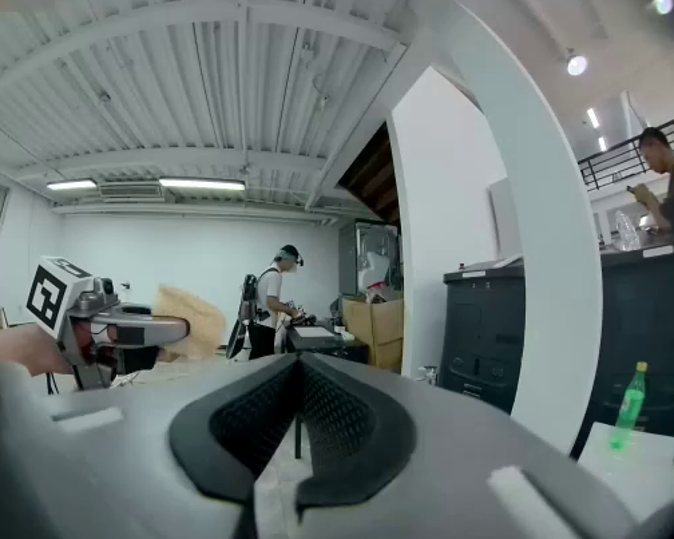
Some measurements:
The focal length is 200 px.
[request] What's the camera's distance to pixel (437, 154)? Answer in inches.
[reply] Its depth is about 61.6 in.
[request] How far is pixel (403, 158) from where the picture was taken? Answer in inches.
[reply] The depth is 55.0 in.
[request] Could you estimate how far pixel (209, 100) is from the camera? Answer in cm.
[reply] 126.7 cm or so.
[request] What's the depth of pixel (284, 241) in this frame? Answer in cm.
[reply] Maybe 376.0 cm.
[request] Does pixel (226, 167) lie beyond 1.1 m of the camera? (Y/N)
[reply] Y
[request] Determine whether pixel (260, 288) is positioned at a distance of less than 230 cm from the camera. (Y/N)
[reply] Y
